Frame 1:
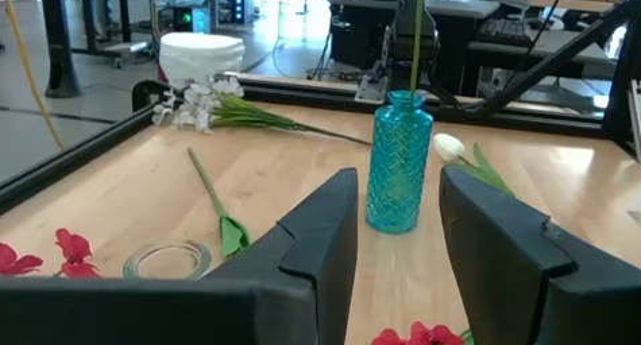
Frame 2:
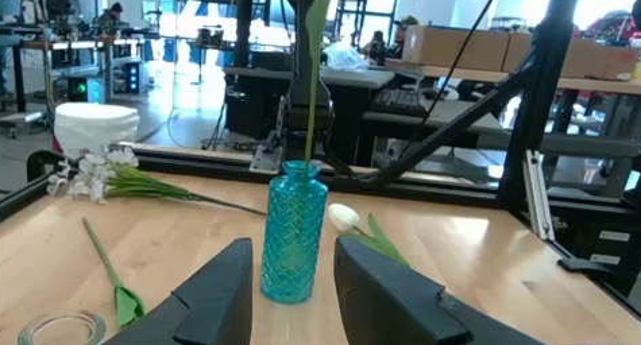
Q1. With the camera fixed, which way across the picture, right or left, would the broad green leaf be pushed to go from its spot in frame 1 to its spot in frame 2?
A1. left

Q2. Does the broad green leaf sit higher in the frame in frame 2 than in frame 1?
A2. no

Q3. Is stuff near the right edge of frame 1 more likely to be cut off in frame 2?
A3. no

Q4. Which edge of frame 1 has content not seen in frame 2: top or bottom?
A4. bottom

